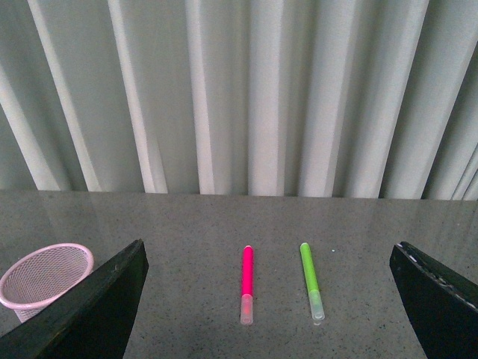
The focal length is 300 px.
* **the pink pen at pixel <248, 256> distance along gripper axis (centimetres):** 27.1
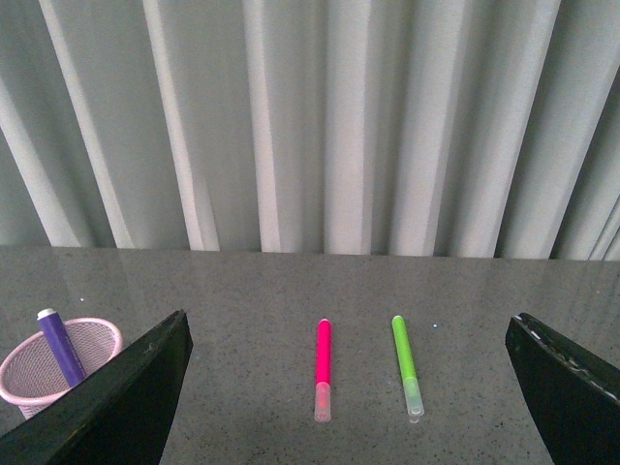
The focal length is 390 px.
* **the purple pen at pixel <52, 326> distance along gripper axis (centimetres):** 17.6
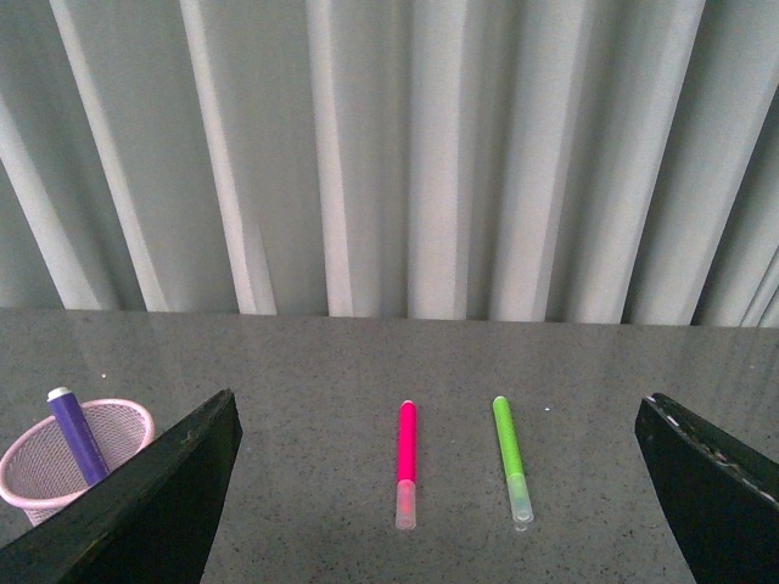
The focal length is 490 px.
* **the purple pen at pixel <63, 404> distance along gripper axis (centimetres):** 17.9
